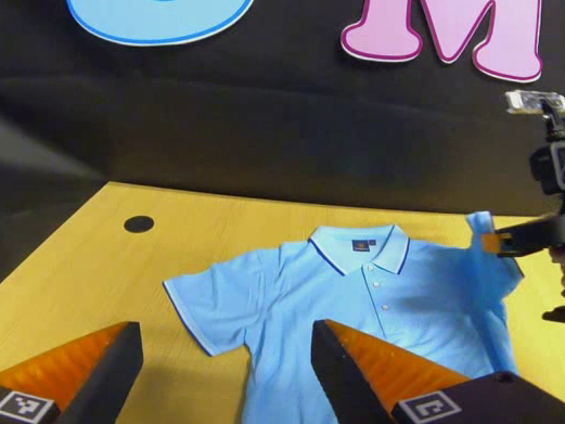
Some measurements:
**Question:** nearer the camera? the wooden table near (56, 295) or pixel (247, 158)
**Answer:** The wooden table near (56, 295), I think.

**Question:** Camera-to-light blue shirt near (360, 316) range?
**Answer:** About 0.42 meters from the camera.

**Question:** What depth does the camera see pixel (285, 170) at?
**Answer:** Close to 0.60 meters.

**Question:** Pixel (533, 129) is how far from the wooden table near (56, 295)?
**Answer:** I'd say 0.81 meters.

